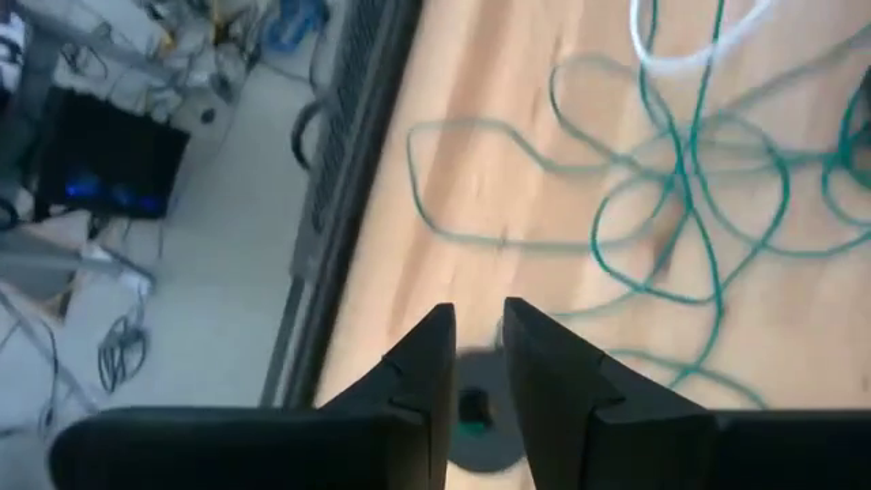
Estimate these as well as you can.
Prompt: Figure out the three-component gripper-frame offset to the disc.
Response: right: 1.5 centimetres; down: 12.1 centimetres; forward: 9.4 centimetres

